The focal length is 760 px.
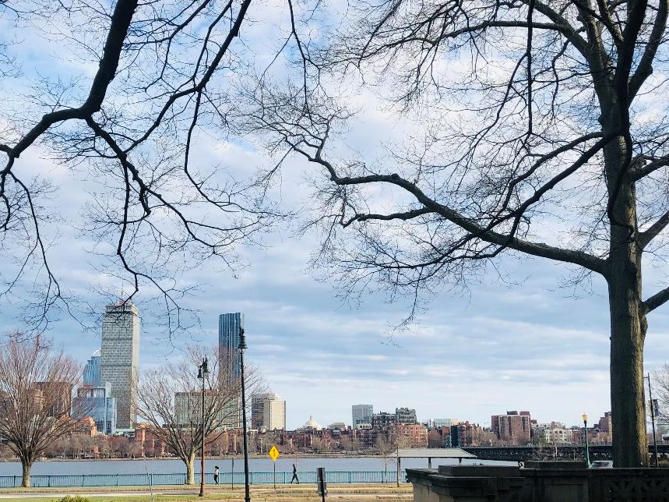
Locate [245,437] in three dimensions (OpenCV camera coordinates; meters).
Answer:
(-3.57, 7.50, 30.15)

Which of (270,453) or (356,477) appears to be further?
(356,477)

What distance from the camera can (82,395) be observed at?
45.7 meters

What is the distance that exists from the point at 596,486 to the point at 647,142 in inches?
262

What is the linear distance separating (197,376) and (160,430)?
4364 millimetres

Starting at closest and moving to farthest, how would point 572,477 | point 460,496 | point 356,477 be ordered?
point 460,496
point 572,477
point 356,477

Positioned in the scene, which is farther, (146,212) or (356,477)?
(356,477)

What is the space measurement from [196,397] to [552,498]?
38371mm

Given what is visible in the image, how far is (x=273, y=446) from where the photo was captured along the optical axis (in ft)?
135

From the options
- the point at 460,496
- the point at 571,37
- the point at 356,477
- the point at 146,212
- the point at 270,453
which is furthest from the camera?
the point at 356,477

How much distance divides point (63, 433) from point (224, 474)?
40.5 ft

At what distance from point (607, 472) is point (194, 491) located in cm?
3092

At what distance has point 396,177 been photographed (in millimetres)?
18822

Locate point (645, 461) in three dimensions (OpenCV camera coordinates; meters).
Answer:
(6.46, 4.41, 15.98)

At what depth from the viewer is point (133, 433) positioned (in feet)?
243

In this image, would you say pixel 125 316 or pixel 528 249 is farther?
pixel 528 249

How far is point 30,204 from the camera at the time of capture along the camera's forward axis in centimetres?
761

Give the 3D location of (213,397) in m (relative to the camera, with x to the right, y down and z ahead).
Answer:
(-7.97, 9.70, 49.52)

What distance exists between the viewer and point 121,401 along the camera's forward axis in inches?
1097

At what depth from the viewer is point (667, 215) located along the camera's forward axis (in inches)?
707

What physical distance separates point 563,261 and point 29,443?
37.9 m

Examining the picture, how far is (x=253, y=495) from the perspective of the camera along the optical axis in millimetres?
36304

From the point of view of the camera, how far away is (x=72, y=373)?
163 ft
